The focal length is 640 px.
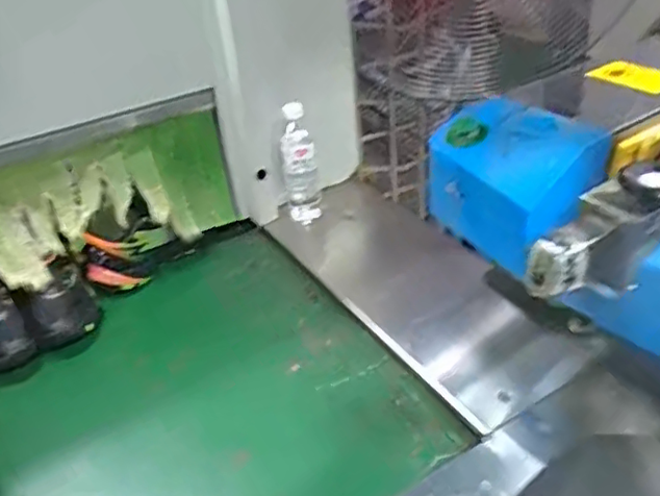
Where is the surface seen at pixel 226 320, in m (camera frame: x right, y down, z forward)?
(-0.155, 0.108, 0.958)

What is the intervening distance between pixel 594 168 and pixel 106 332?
2.350 ft

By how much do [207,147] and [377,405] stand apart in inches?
18.70

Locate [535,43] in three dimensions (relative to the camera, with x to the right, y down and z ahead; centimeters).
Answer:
(65.9, -65.5, 205.1)

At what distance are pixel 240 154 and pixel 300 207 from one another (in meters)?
0.143

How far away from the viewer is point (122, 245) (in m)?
0.976

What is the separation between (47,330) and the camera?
35.70 inches

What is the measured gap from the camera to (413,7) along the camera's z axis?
4.954 ft

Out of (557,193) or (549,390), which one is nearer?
(557,193)

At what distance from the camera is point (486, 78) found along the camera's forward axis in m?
1.578

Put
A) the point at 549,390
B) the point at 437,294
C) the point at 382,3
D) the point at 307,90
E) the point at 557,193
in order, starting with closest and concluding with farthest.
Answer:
the point at 557,193, the point at 549,390, the point at 437,294, the point at 307,90, the point at 382,3

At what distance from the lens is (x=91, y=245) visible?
3.113ft

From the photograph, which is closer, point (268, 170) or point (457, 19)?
point (268, 170)

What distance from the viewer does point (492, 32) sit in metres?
1.487

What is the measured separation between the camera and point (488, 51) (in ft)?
4.990

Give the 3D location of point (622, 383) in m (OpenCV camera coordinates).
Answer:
(0.382, 0.178, 0.838)

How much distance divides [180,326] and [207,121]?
1.042 ft

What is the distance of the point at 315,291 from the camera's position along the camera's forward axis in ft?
3.139

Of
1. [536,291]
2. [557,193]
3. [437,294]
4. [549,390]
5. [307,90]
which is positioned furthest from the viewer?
[307,90]

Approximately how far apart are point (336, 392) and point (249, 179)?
389 millimetres

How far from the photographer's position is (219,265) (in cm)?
104.7

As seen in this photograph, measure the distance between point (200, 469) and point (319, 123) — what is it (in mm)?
637

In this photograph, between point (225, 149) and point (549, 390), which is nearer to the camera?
point (549, 390)
